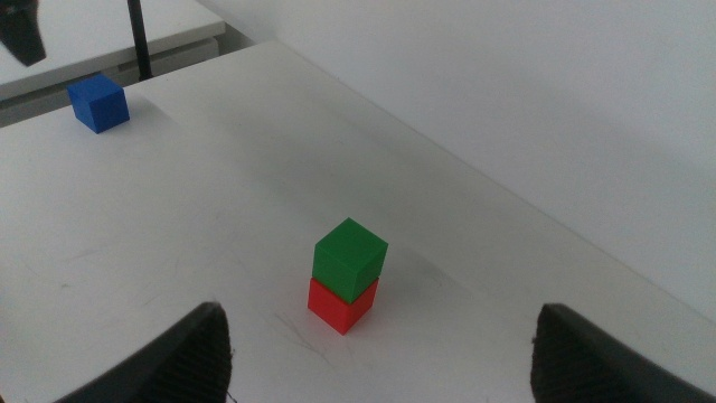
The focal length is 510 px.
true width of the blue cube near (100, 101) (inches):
3
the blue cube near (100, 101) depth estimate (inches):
27
